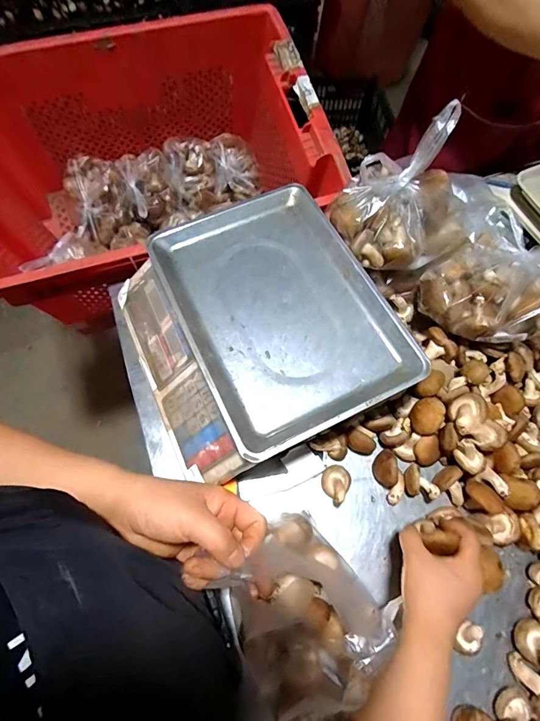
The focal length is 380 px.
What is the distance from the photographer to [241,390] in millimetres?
454

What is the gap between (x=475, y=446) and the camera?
0.478m

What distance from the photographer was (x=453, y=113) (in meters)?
0.460

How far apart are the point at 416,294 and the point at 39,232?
0.797 meters

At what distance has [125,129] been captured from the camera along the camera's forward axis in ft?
2.756

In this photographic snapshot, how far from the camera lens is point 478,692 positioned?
1.389 ft

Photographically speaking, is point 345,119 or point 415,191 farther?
point 345,119

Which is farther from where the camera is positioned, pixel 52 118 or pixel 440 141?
pixel 52 118

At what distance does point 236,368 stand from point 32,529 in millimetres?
283

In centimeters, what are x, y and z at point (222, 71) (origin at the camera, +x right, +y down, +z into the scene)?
(-10.0, -61.1, 81.2)

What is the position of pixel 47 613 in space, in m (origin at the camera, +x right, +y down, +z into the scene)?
(-0.107, 0.122, 0.185)

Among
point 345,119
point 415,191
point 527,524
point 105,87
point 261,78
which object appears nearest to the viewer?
point 527,524

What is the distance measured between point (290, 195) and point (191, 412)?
0.343 metres

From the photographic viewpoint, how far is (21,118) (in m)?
0.730

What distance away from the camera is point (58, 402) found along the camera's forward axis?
4.917 ft

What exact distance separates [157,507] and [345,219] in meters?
0.422

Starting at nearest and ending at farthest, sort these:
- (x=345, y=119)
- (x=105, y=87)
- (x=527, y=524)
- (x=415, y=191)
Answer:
(x=527, y=524) → (x=415, y=191) → (x=105, y=87) → (x=345, y=119)

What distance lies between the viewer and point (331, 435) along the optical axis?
0.508m

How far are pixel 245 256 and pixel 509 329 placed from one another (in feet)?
1.207

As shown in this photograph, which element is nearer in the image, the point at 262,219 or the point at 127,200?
the point at 262,219

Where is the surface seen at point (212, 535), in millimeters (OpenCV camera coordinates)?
(-41, 125, 274)

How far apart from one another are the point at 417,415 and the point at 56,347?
4.583ft

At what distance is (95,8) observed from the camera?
1.067 meters
